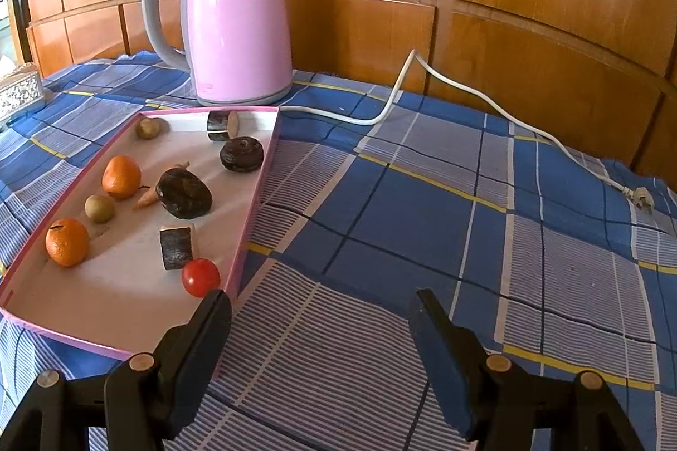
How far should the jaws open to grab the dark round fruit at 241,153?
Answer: 4.2 cm wide.
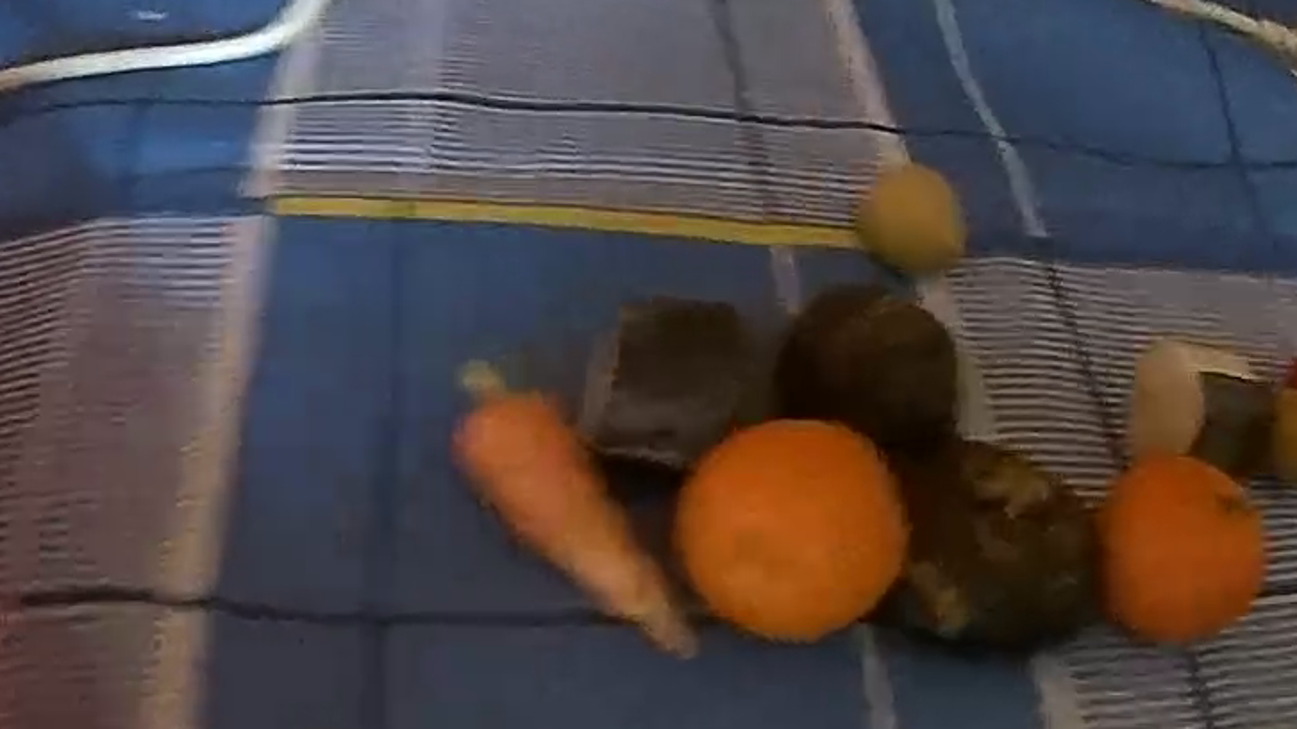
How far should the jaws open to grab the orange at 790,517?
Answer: 4.1 cm wide.
